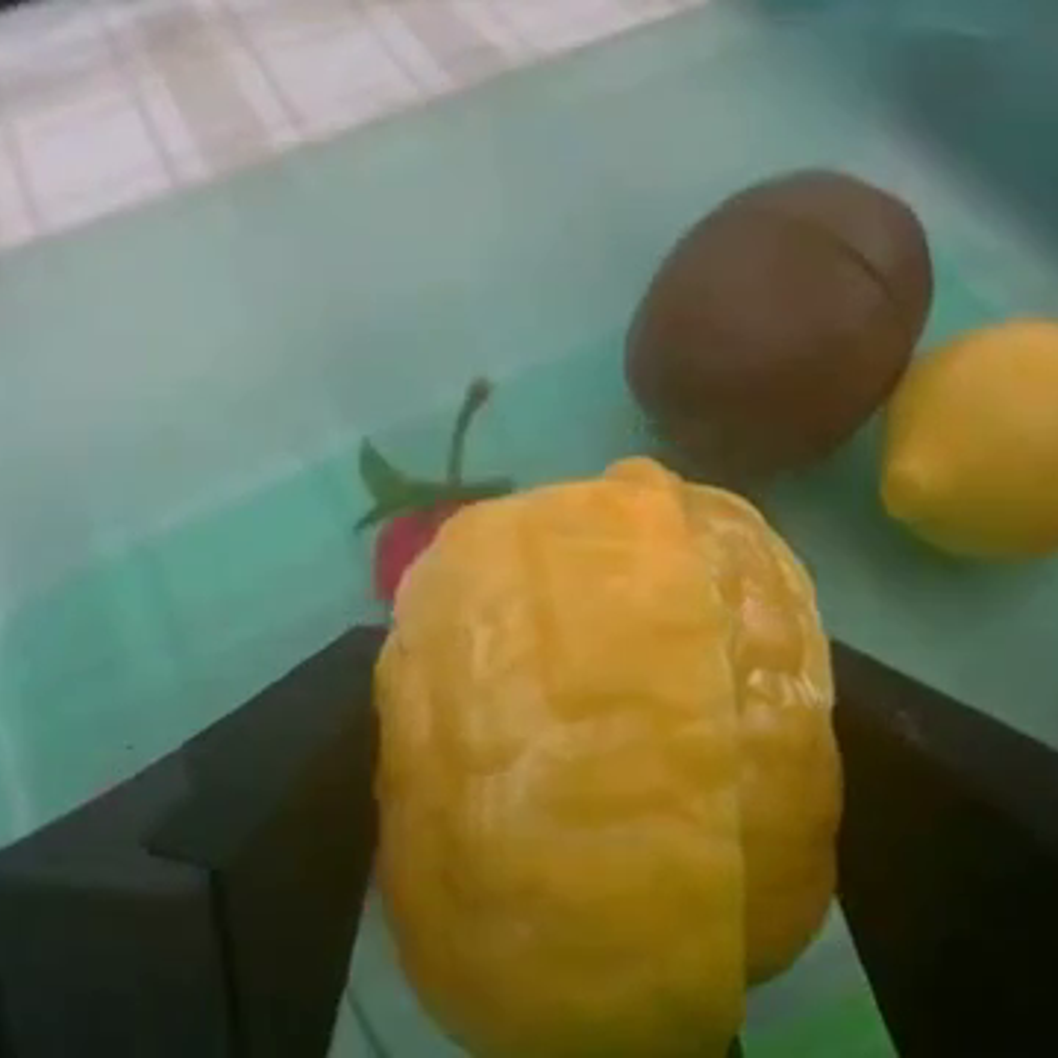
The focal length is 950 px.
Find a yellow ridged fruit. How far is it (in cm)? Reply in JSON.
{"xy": [612, 794], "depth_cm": 7.7}
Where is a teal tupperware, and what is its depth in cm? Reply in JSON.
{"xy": [19, 501], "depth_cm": 17.9}
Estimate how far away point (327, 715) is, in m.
0.080
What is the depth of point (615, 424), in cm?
21.2
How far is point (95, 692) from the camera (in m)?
0.184
